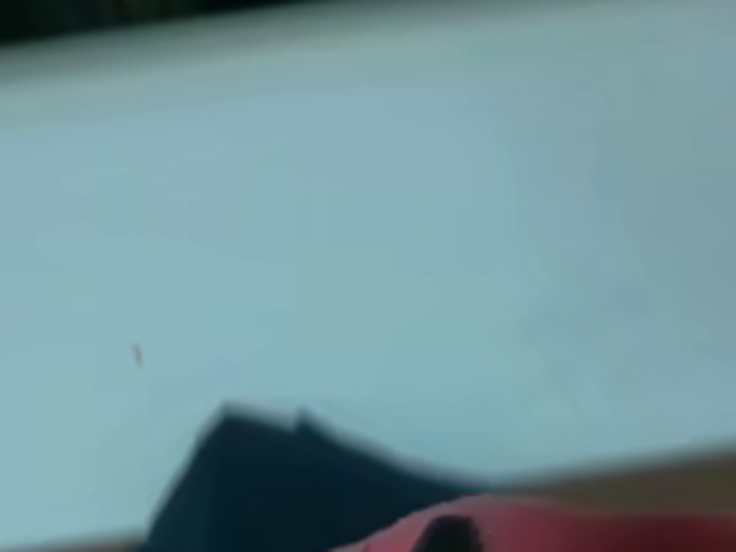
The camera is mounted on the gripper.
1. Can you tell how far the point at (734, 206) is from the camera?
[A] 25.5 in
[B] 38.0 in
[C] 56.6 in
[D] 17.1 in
[A]
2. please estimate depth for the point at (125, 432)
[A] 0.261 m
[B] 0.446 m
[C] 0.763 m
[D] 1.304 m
[C]
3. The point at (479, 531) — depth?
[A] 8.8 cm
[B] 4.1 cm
[A]
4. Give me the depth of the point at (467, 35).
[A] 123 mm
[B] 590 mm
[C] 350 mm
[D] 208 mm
[B]
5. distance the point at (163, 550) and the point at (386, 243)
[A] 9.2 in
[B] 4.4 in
[A]
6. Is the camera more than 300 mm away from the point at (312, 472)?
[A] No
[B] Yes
[B]
